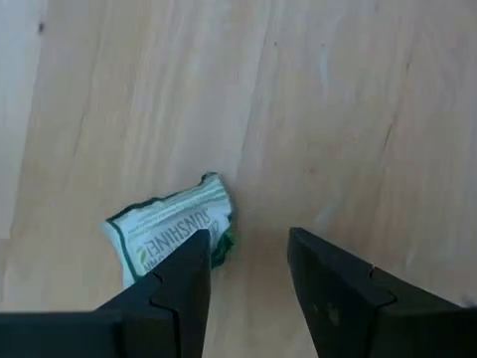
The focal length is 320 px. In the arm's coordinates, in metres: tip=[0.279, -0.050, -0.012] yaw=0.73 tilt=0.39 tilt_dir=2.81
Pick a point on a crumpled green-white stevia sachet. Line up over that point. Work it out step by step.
Crumpled green-white stevia sachet: pixel (171, 231)
Going straight down, the gripper lands at: (248, 237)
Offset right in the image ~ -0.028 m
Offset up in the image ~ 0.002 m
Image right, in the arm's axes = (cos(yaw), sin(yaw)) = (cos(0.73), sin(0.73)) = (0.745, 0.667)
Image up, in the arm's axes = (-sin(yaw), cos(yaw)) = (-0.667, 0.745)
Move = offset right * image right + offset up * image up = -0.028 * (0.745, 0.667) + 0.002 * (-0.667, 0.745) = (-0.022, -0.017) m
New position = tip + move = (0.279, -0.050) + (-0.022, -0.017) = (0.257, -0.067) m
Distance to move = sqrt((-0.022)**2 + (-0.017)**2) = 0.028 m
Already lined up (within 0.02 m)? 0.028 >= 0.02, so no
